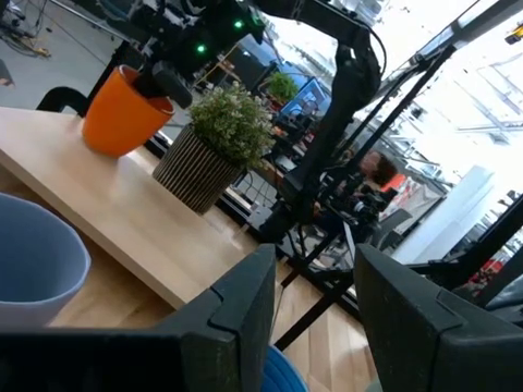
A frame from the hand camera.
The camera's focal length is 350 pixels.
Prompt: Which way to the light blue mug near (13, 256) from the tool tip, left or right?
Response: left

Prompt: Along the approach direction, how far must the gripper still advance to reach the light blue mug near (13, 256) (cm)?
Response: 9.4 centimetres

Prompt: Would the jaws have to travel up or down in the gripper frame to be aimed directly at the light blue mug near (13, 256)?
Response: down

